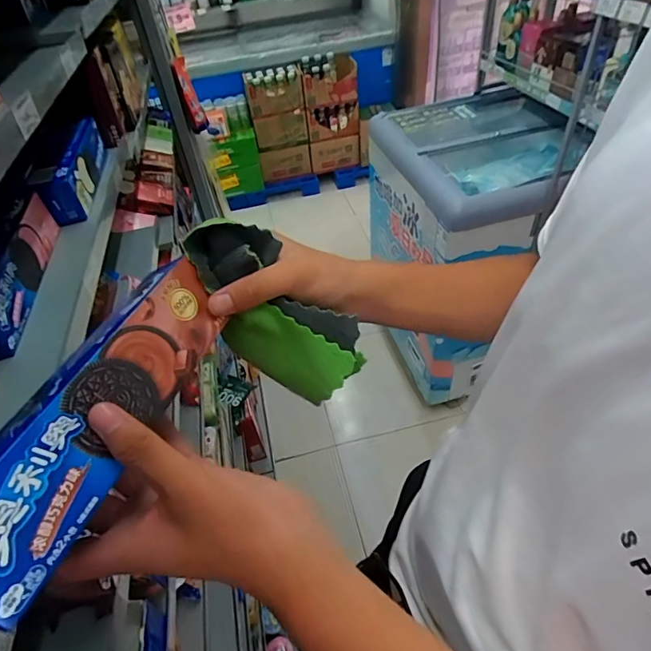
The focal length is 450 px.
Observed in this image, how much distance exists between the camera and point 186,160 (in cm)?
141.9

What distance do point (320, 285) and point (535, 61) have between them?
1.235 meters

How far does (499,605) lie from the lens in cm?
28.2

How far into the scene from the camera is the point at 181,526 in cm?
22.9

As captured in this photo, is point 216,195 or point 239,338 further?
point 216,195

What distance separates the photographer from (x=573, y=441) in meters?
0.228

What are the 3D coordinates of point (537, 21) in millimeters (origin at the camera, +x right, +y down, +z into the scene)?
(571, -820, 1201)

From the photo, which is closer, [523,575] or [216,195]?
[523,575]

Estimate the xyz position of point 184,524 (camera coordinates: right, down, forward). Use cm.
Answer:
(-7.2, 10.1, 22.9)

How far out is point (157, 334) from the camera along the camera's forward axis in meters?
0.277

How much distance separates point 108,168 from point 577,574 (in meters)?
0.674

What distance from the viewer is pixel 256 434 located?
4.916 feet

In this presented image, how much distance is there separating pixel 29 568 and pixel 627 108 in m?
0.400

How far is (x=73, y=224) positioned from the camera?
538 mm

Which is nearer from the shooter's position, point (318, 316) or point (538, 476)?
point (538, 476)

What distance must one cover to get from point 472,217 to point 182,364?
1.005 meters

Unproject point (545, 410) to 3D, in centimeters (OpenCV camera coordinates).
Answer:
(12.1, 4.6, 25.0)

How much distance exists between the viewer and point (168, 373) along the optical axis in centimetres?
27.6

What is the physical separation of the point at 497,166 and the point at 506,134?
0.547 ft

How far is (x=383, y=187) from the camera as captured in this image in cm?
156.5

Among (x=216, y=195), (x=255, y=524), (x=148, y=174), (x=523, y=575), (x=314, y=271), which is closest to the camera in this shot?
(x=255, y=524)

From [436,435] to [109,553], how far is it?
152.0 centimetres

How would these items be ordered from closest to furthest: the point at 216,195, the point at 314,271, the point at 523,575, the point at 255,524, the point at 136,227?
the point at 255,524 < the point at 523,575 < the point at 314,271 < the point at 136,227 < the point at 216,195
